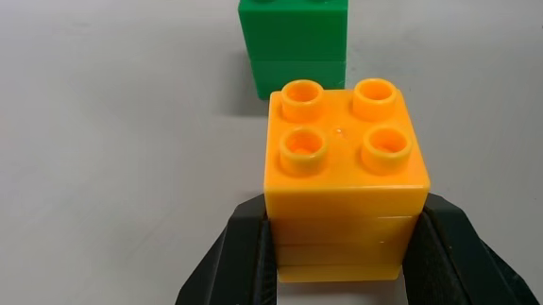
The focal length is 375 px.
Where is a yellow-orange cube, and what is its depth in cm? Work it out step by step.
Pixel: (345, 184)
Edge pixels: (263, 182), (429, 178)
Size in the image = √((429 - 263)² + (182 - 178)²) = 166 px
True size ≈ 3.3 cm
Depth = focal length × true size / size in the image = 375 × 3.3 / 166 = 7.5 cm
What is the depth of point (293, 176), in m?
0.075
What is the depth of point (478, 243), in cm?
6.8
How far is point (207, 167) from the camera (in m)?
0.126
